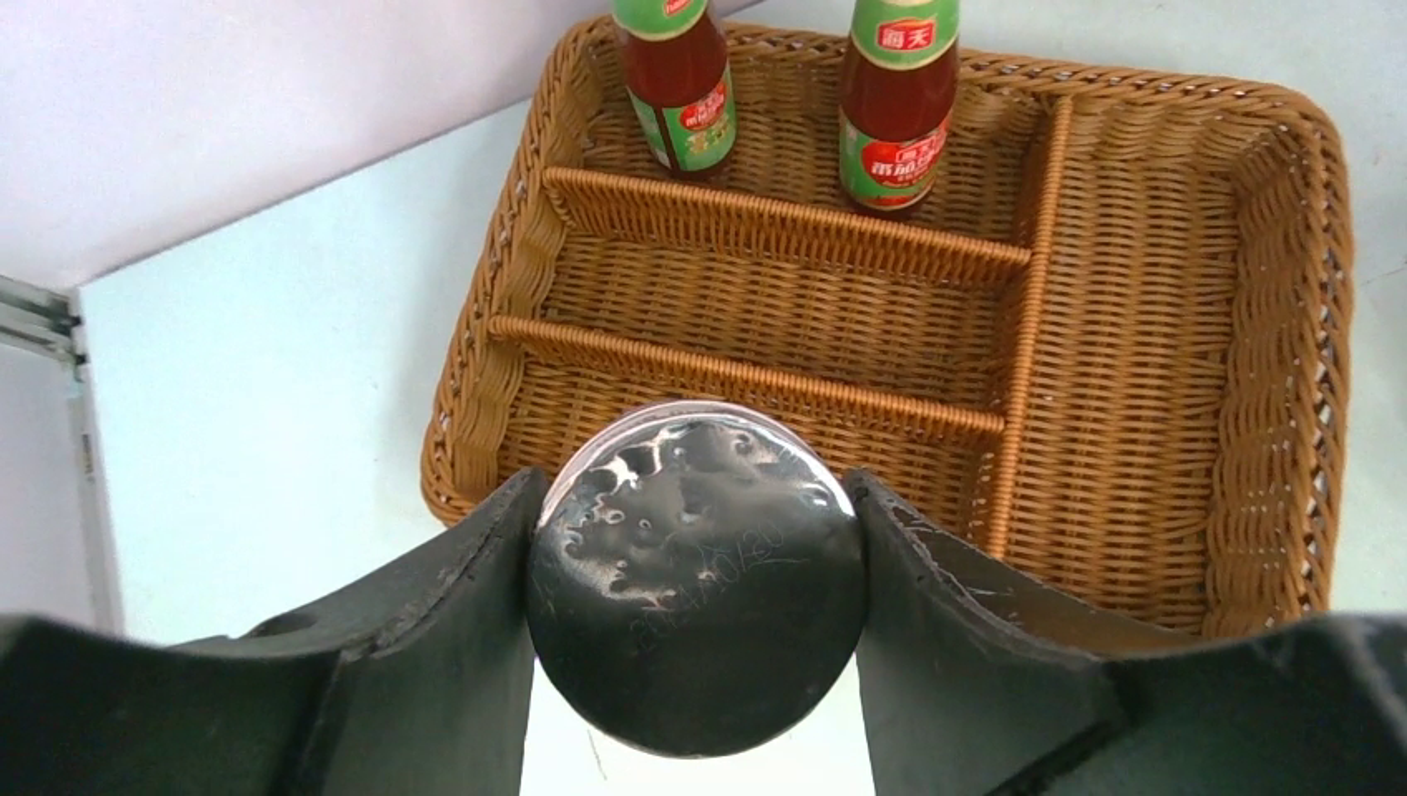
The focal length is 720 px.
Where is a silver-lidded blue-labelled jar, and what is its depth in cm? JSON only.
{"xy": [696, 559], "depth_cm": 11.4}
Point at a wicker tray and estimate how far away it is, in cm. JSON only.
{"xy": [1057, 349], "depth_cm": 37.5}
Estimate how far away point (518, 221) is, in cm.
37.4
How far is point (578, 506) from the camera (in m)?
0.114
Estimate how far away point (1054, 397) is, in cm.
37.0
